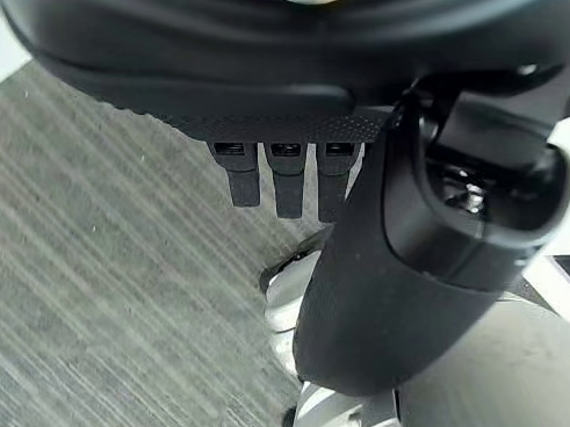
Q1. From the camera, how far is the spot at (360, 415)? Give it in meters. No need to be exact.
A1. about 0.10 meters

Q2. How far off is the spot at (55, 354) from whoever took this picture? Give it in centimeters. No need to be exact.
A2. about 58 centimeters

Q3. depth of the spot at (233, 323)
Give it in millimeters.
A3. about 600 millimeters

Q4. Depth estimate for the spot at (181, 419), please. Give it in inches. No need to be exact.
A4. about 23 inches

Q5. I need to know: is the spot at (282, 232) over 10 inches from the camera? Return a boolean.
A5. true

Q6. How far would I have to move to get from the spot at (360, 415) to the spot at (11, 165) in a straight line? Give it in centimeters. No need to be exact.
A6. about 67 centimeters

